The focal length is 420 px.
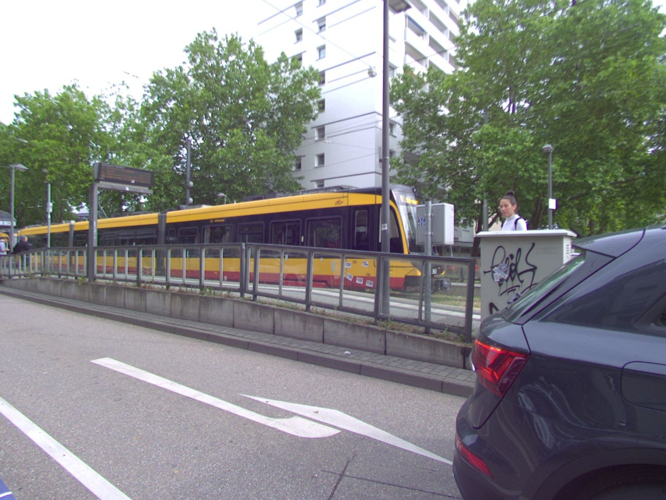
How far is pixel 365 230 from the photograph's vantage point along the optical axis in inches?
501

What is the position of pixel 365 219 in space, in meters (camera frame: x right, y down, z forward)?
(0.94, -0.89, 12.63)

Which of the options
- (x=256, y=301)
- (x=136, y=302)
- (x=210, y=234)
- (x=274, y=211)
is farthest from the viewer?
(x=210, y=234)

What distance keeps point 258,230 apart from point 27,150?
33.7 m

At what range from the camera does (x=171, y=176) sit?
1464 inches

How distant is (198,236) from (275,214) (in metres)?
5.92

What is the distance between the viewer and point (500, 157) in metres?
24.9

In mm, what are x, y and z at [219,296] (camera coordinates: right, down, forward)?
(-2067, 831, 7563)

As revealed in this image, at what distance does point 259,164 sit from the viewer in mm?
37811

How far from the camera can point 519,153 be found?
28.2 metres

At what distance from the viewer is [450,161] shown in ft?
112

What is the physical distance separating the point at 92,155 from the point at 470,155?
4289 centimetres

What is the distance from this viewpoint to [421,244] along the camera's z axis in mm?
5287

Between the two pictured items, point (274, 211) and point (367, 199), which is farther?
point (274, 211)

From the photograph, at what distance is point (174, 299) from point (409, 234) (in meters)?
8.48

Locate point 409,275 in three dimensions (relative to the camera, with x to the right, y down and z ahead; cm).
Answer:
(214, 70, 1197)

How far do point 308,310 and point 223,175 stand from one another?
32413mm

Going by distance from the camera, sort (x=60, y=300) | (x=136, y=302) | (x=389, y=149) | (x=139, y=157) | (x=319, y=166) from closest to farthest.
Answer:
1. (x=389, y=149)
2. (x=136, y=302)
3. (x=60, y=300)
4. (x=139, y=157)
5. (x=319, y=166)

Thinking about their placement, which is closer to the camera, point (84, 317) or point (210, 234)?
point (84, 317)

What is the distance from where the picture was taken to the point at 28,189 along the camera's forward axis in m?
42.1

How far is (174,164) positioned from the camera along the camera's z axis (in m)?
38.0

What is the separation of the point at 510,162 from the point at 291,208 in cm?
1590

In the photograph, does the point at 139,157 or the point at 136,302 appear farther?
the point at 139,157
